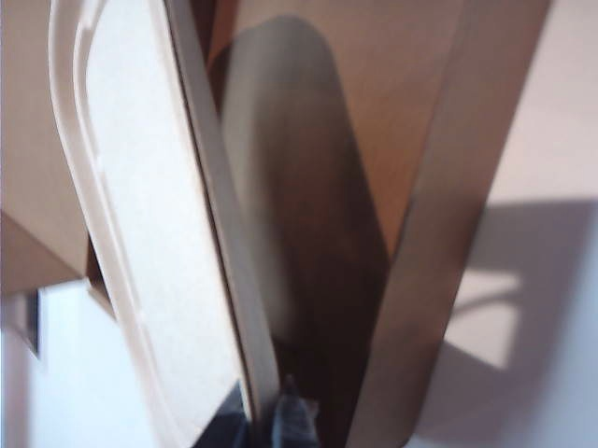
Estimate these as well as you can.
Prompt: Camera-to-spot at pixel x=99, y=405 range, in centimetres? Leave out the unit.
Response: 38.8

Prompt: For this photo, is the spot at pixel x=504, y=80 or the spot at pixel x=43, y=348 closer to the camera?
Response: spot at pixel x=504, y=80

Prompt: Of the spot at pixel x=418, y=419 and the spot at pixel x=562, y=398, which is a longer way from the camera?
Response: spot at pixel x=418, y=419

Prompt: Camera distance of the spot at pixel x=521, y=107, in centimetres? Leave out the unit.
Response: 14.8

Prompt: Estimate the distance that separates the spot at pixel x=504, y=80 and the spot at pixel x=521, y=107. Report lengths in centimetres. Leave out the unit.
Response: 1.6

